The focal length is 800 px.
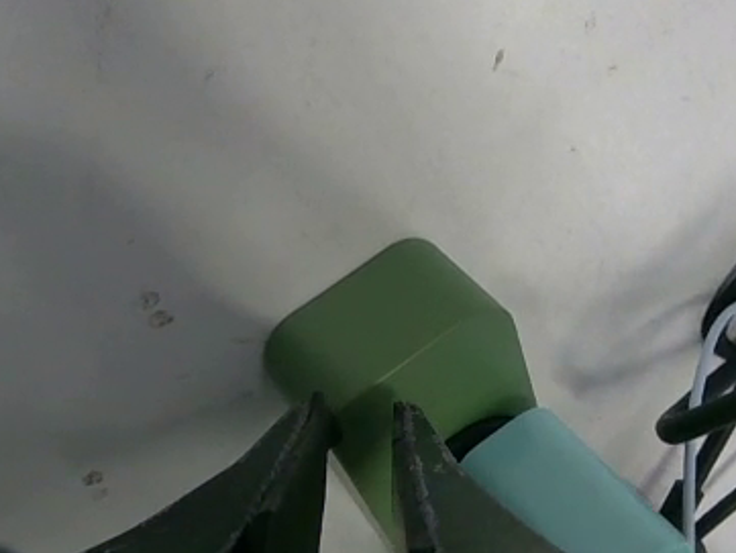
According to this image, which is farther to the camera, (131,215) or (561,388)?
(561,388)

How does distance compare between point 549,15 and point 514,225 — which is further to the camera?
point 514,225

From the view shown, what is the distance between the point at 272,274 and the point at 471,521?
85 millimetres

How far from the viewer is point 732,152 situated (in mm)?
222

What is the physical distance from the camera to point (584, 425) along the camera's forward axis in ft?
0.840

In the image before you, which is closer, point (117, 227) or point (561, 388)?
point (117, 227)

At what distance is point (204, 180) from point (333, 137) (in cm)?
2.6

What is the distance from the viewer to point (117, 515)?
0.171 metres

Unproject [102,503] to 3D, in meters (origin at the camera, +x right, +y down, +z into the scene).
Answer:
(-0.056, 0.048, 0.167)

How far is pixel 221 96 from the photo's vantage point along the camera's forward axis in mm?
137

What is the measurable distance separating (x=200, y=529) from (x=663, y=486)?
275 millimetres

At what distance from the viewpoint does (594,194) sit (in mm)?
201

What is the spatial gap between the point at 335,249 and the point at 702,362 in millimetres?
163

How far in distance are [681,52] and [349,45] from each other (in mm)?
91

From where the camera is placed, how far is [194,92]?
134 millimetres

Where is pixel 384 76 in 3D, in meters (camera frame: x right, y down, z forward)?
(0.003, -0.037, 0.152)

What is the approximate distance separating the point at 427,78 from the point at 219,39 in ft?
0.142

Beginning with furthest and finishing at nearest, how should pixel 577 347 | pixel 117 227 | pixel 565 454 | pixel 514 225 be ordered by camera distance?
pixel 577 347 > pixel 514 225 > pixel 565 454 > pixel 117 227

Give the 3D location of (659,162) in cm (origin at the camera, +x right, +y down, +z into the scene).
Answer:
(7.6, -3.0, 20.7)

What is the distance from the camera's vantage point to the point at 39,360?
0.472ft

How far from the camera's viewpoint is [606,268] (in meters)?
0.219

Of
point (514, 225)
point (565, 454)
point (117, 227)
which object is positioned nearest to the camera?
point (117, 227)

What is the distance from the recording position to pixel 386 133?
0.520 feet
